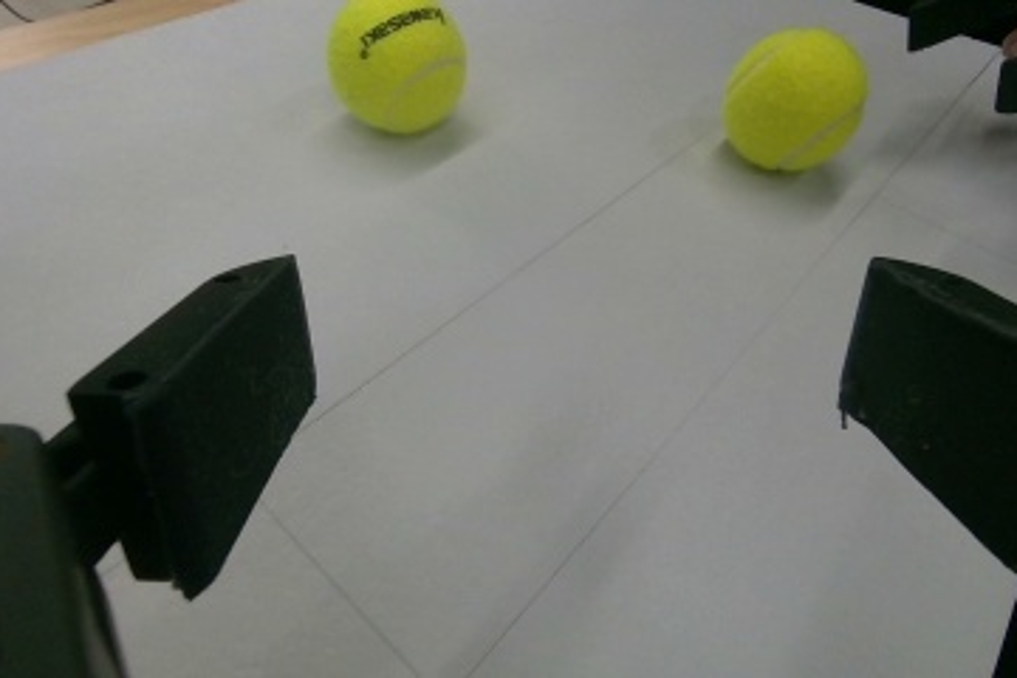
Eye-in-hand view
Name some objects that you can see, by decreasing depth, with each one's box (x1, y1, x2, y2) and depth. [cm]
yellow tennis ball: [723, 28, 870, 172], 27.7 cm
yellow tennis ball: [328, 0, 466, 133], 27.2 cm

